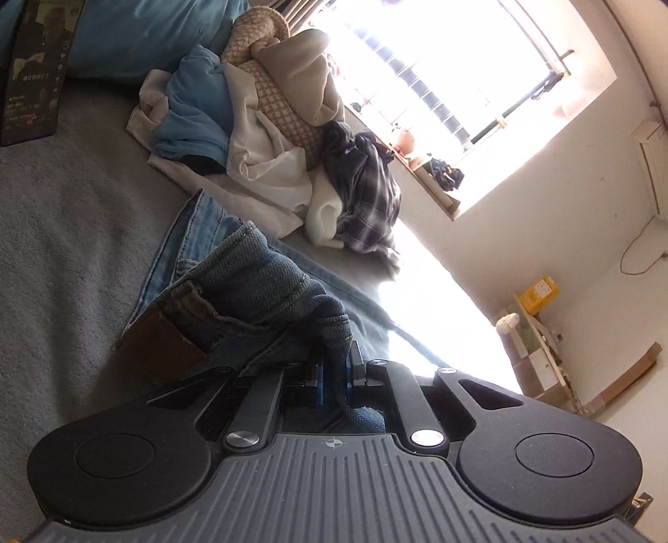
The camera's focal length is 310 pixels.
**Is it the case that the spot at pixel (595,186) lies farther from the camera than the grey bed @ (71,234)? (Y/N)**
Y.

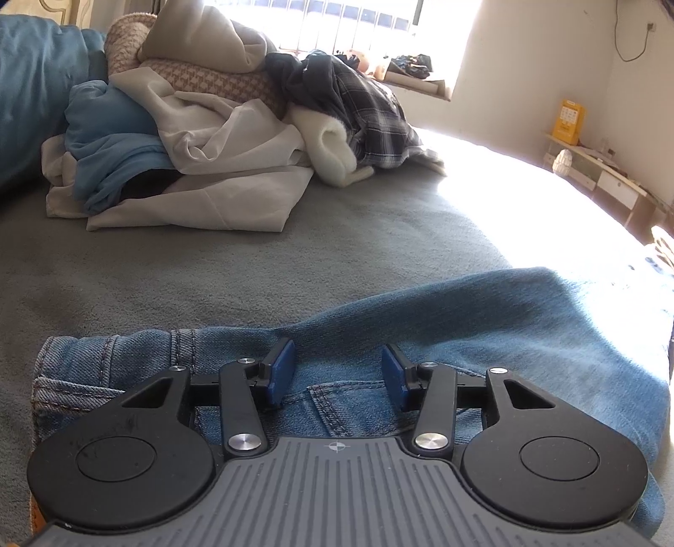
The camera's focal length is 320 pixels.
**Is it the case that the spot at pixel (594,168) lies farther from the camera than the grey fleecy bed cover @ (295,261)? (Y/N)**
Y.

